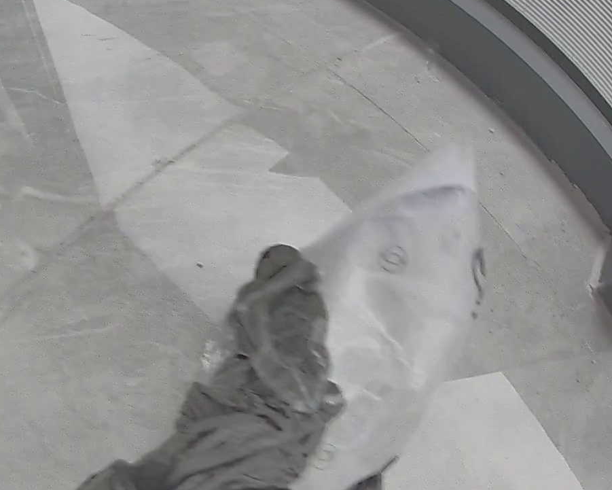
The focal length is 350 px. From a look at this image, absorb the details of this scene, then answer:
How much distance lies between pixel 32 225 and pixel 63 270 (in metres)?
0.03

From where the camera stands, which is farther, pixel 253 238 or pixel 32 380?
pixel 253 238

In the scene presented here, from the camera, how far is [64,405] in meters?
0.12

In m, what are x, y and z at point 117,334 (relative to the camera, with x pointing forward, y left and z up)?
(0.138, 0.083, -0.037)

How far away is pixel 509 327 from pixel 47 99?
31.2 cm

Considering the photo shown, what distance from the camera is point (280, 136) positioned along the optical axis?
0.22 m

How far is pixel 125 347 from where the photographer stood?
0.449 ft

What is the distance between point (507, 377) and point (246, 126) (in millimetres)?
217

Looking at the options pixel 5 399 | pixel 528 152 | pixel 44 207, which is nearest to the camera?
pixel 5 399

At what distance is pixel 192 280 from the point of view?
160mm

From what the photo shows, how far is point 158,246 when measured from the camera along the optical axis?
162 mm

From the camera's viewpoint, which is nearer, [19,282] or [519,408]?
[19,282]

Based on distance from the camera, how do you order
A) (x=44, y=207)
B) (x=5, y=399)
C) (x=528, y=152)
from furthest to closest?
(x=528, y=152) → (x=44, y=207) → (x=5, y=399)

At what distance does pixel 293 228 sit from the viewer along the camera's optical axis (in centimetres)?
18.8

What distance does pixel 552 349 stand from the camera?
21.5 cm

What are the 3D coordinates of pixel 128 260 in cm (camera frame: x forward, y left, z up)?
(15.5, 8.3, -0.4)

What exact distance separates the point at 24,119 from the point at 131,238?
0.10m

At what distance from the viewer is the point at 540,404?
0.639 feet

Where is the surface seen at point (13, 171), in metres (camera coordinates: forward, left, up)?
(0.152, 0.151, 0.049)

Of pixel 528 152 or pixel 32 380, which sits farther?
pixel 528 152

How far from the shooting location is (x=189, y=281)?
159 mm

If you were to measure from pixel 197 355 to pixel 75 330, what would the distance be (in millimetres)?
58

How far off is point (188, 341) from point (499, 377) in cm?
18.0
